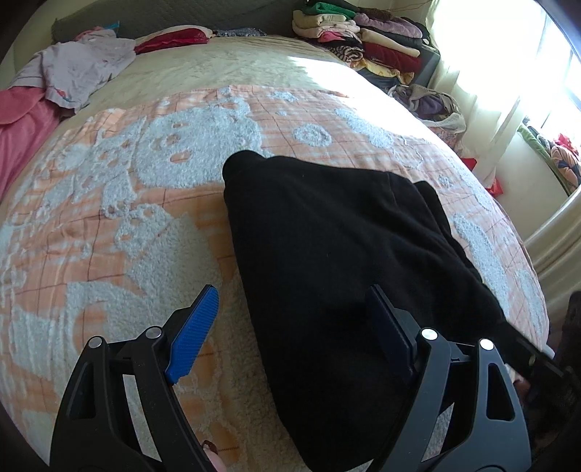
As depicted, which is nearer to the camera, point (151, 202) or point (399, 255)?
point (399, 255)

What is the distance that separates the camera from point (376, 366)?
9.8 cm

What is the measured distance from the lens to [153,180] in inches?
8.61

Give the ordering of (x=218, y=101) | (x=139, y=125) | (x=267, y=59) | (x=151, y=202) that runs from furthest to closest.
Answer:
(x=267, y=59), (x=218, y=101), (x=139, y=125), (x=151, y=202)

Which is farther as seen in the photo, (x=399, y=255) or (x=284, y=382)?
(x=399, y=255)

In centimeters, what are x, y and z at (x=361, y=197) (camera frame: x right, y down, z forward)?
(6.0, -2.9, 18.2)

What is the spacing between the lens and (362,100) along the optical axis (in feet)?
1.580

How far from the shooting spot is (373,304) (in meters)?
0.104

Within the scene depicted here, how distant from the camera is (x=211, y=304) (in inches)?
4.20

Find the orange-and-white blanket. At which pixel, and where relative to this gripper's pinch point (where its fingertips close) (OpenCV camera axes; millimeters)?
[145, 163], offset (-183, -121, 102)

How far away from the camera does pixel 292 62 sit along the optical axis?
0.628 metres

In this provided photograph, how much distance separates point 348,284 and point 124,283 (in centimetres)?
18.0

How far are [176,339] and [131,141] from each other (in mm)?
326

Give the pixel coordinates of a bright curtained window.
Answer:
[490,73]

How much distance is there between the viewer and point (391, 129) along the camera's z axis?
1.330 feet

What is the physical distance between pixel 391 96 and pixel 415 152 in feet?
3.772

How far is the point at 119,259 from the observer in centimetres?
16.0

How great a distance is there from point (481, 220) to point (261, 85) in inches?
21.03

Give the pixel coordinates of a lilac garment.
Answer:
[76, 65]

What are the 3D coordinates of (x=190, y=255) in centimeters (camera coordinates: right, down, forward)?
(-8.5, 2.1, 17.8)

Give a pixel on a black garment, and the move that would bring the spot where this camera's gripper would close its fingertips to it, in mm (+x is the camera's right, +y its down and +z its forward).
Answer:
(327, 254), offset (24, -20, 12)
